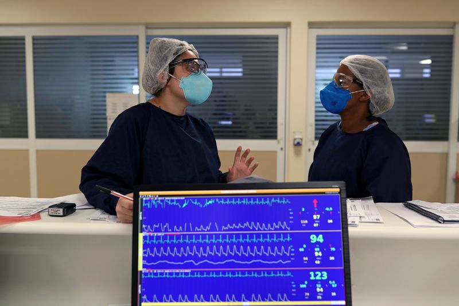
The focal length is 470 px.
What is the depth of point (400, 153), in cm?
179.4
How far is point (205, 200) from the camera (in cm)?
107.4
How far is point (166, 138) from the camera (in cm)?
170.3
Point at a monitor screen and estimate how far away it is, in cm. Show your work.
Position in the image: (240, 246)
Opposite edges: (133, 246), (347, 244)
Size in pixels = sqrt((347 - 133)**2 + (246 - 244)**2) = 214 px
Actual size ~ 47.9 cm
Depth = focal length * actual size / size in pixels = 470 * 47.9 / 214 = 105.2 cm
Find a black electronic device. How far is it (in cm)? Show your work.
Position in the image: (61, 209)
Opposite edges: (47, 212), (76, 206)
Size in pixels = sqrt((76 - 47)**2 + (212 - 206)**2) = 30 px
Actual size ~ 7.7 cm
Depth = focal length * actual size / size in pixels = 470 * 7.7 / 30 = 120.6 cm
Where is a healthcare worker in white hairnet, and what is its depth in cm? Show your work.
Position in the image: (160, 134)
Opposite edges: (112, 213), (203, 60)
Size in pixels = sqrt((203 - 112)**2 + (213 - 60)**2) = 178 px
Actual size ~ 64.8 cm
Depth = focal length * actual size / size in pixels = 470 * 64.8 / 178 = 171.1 cm
